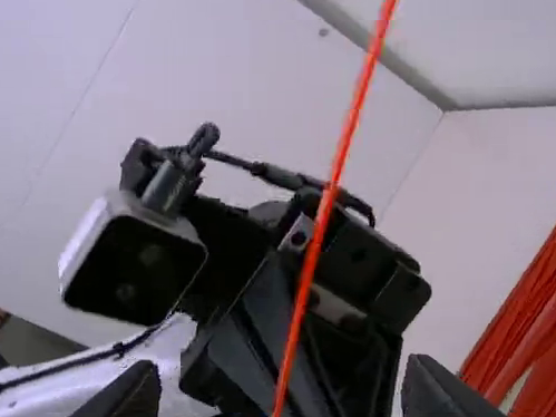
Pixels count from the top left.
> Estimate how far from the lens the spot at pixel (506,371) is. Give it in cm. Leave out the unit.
47.9
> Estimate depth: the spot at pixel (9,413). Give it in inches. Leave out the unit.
11.3
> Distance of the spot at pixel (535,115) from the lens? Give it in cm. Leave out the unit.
66.6
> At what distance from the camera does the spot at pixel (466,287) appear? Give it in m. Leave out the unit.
0.602
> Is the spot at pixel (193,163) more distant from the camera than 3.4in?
Yes.
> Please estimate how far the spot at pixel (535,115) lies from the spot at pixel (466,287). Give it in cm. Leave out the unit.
29.2
